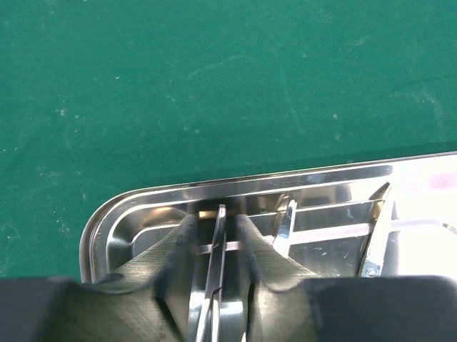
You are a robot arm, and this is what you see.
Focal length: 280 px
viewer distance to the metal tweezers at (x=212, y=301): 15.3 cm.
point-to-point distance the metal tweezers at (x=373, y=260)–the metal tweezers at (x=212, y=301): 9.0 cm.
